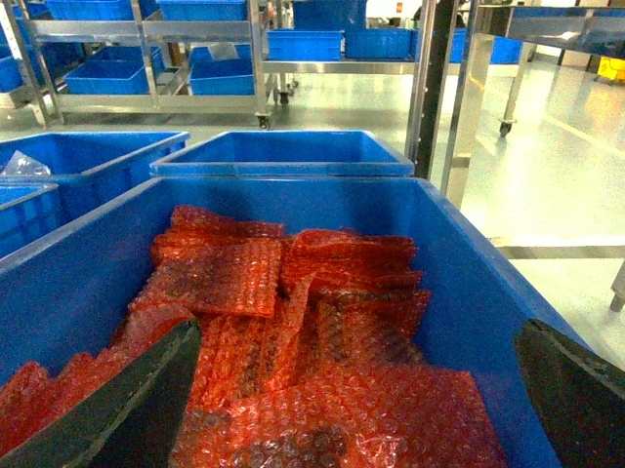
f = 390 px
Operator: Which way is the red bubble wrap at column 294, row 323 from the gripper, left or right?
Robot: Left.
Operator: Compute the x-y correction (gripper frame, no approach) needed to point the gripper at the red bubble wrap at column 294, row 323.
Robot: Left: 33 mm and down: 155 mm.
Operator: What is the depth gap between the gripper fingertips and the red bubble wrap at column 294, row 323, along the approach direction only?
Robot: Roughly 175 mm.
